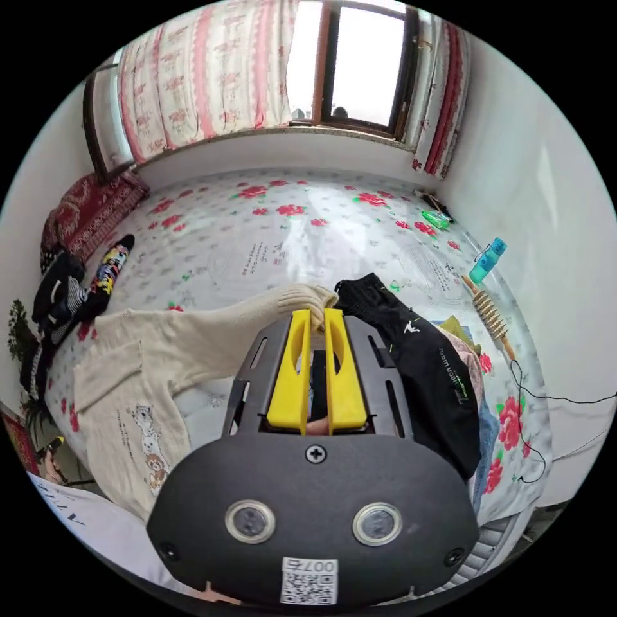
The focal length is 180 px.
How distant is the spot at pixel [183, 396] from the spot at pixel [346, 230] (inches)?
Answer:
Close to 37.8 in.
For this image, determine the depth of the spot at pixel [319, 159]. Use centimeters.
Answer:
Looks like 117.2 cm.
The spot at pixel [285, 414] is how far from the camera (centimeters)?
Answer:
6.2 cm, roughly.
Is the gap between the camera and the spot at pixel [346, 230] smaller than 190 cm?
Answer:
Yes
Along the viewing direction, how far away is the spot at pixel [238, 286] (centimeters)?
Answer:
That's 63.5 cm.
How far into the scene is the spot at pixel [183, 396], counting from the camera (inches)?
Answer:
That's 16.8 in.
